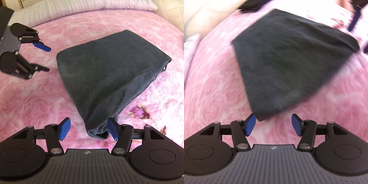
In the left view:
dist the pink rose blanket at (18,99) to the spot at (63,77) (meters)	0.17
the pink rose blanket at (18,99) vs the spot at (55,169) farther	pink rose blanket at (18,99)
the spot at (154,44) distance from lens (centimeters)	40
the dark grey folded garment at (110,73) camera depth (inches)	10
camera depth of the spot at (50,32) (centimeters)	49
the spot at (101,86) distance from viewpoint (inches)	9
